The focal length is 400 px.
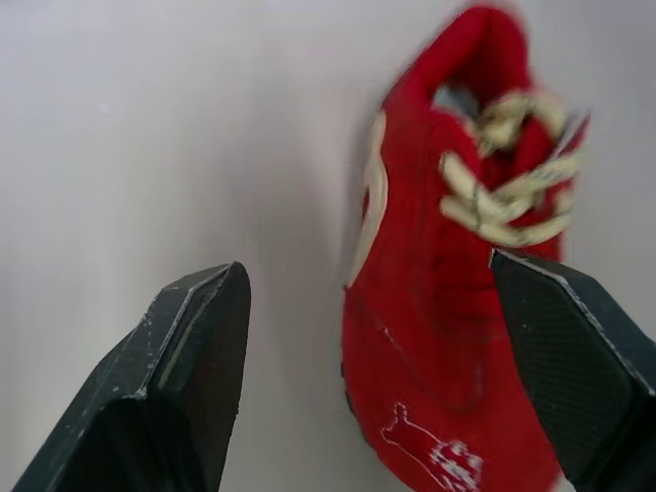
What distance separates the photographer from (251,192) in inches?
6.46

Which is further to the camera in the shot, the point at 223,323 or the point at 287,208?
the point at 287,208

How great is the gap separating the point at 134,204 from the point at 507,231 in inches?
5.28

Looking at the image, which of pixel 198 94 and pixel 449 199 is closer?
pixel 449 199

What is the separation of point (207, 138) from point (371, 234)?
0.272 ft

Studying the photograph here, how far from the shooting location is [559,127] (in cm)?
13.1

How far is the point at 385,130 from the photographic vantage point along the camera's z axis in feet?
0.462

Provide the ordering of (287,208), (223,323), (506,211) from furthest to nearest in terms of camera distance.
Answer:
(287,208) > (506,211) > (223,323)

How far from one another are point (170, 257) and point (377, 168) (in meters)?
0.083

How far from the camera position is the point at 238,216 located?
0.160 meters

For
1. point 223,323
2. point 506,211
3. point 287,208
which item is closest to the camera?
point 223,323

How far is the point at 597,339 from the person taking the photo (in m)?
0.063

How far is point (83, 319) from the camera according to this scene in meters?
0.142

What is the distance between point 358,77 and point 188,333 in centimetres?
15.6

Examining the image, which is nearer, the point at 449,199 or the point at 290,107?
the point at 449,199

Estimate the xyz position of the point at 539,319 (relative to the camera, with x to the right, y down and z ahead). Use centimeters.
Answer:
(4.0, 1.4, 7.8)

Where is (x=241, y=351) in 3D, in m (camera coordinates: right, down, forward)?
(-0.019, 0.023, 0.089)

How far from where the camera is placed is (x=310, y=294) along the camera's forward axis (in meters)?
0.153

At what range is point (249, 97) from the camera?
178 mm

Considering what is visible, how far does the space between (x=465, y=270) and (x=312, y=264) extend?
59 millimetres

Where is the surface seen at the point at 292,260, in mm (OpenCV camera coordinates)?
(-14, 6, 156)

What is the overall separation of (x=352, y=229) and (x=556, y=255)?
7.3cm

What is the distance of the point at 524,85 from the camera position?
14.0 cm
